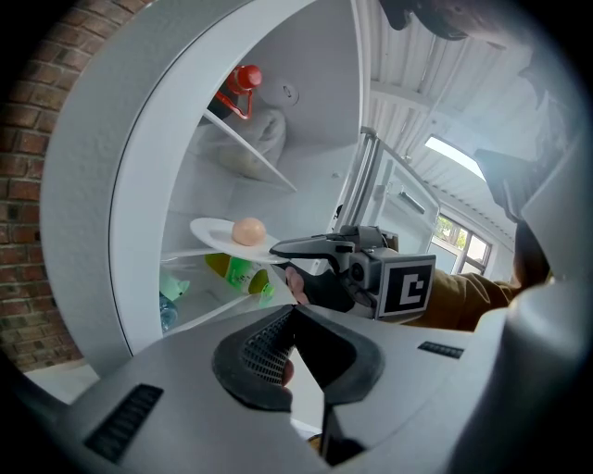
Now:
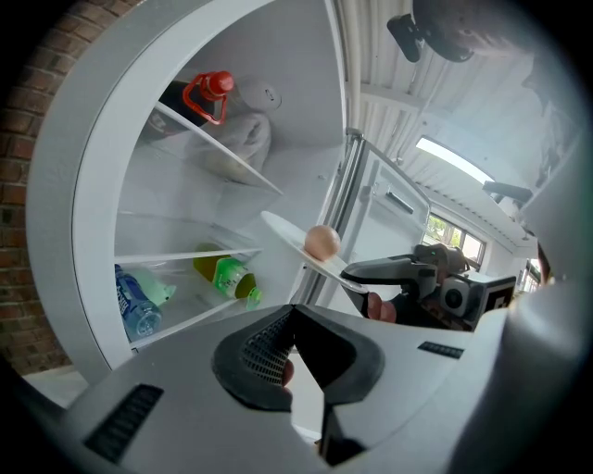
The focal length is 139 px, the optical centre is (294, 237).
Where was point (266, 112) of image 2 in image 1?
[282, 108]
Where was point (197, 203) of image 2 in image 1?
[210, 198]
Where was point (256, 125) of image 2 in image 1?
[271, 121]
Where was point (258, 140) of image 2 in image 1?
[274, 136]
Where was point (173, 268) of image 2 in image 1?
[184, 263]
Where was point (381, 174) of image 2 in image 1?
[394, 174]
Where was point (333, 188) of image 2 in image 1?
[347, 186]
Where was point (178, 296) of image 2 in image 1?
[191, 292]
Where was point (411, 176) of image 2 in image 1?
[420, 175]
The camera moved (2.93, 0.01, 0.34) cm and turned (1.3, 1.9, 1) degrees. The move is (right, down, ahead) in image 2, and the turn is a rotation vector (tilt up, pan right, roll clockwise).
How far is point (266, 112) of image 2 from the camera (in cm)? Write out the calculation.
Same point in image 1: (282, 108)
Lens distortion: too large to triangulate
Depth by eye ≈ 32.7 cm
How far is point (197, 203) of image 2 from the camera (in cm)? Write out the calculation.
Same point in image 1: (210, 198)
Lens distortion: too large to triangulate
Depth by eye ≈ 46.5 cm
